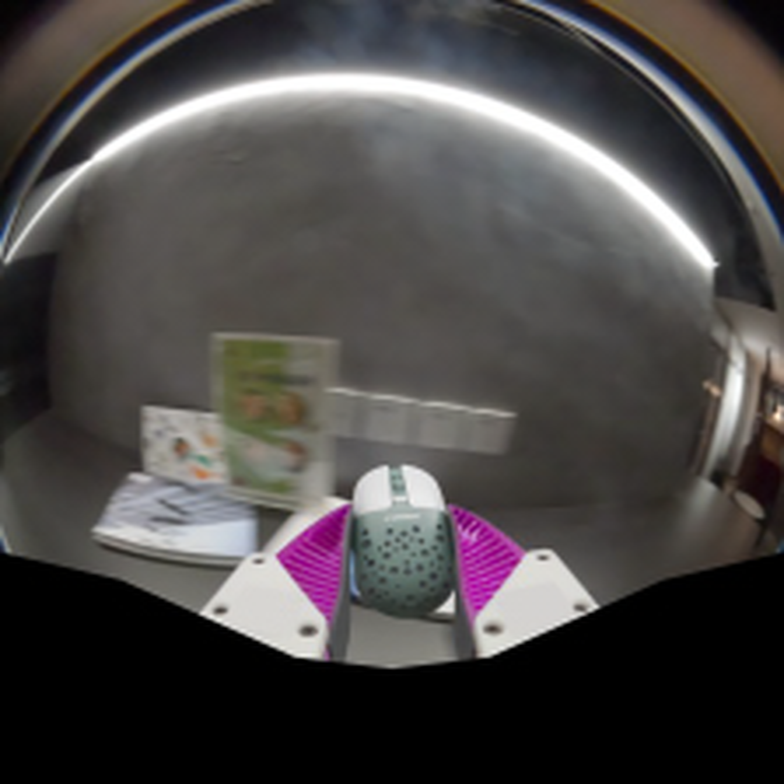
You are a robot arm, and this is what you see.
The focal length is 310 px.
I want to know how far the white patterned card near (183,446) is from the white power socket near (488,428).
624 mm
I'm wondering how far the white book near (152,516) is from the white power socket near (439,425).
568 mm
